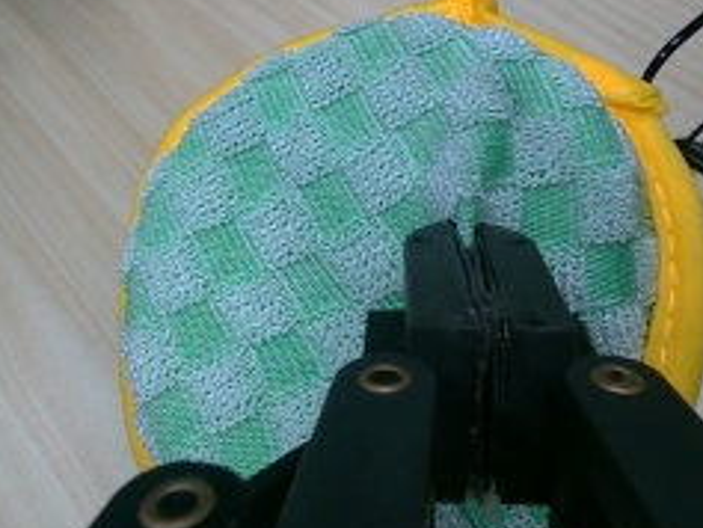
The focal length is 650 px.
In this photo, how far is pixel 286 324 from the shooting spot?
0.370 ft

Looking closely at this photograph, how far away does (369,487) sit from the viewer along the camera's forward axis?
0.056 m

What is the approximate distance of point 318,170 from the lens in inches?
4.81

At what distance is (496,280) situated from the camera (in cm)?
8.5

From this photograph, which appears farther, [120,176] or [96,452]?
[120,176]

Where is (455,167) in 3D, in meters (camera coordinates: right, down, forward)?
(0.018, -0.017, 0.109)

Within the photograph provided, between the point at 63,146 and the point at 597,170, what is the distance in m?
0.222

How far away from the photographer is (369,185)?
0.384 ft

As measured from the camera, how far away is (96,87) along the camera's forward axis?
274mm

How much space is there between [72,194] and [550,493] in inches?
8.84

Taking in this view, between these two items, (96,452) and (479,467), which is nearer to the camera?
(479,467)

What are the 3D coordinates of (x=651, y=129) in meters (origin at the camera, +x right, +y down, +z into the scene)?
(0.061, -0.027, 0.125)

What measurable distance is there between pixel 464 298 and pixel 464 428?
0.053 ft

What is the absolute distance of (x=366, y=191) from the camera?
0.383ft

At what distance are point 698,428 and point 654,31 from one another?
0.746ft

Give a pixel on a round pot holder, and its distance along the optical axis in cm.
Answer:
(375, 250), 11.2 cm

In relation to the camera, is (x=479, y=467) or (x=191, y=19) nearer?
(x=479, y=467)

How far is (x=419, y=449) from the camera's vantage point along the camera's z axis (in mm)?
61
